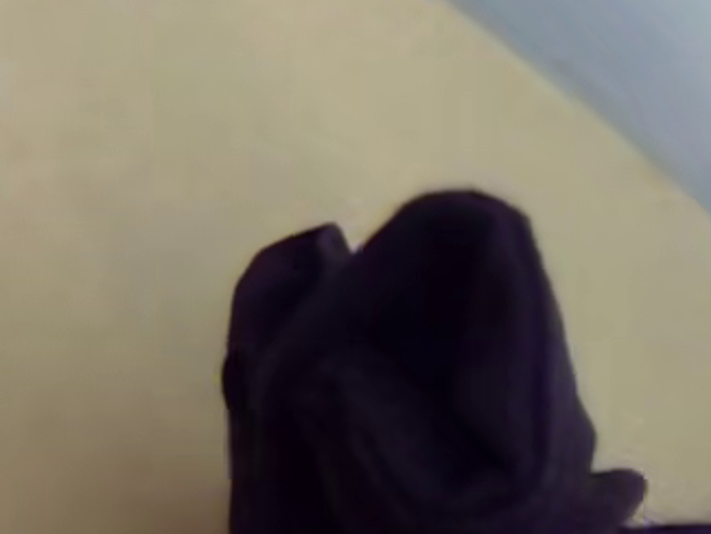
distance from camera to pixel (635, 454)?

449 mm

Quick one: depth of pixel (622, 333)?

471 mm

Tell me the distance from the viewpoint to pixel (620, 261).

491 mm

